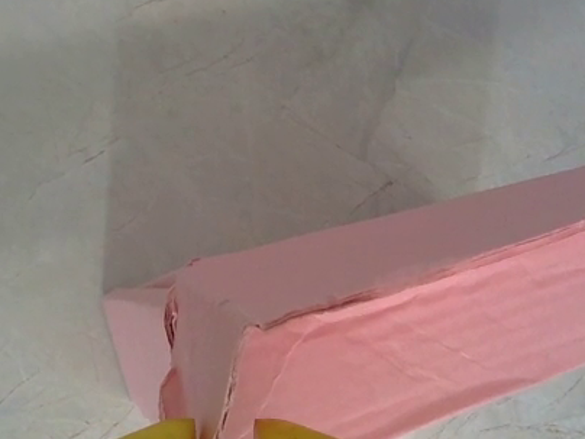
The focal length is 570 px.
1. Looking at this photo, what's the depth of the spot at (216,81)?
Looks like 22.7 cm.
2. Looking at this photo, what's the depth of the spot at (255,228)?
Looks like 22.6 cm.
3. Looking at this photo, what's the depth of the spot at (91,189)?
Looks like 20.1 cm.
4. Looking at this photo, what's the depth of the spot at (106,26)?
Looks like 21.1 cm.
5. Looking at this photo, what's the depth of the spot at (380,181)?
Looks like 25.3 cm.
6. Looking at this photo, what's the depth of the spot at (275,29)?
Looks like 24.1 cm.
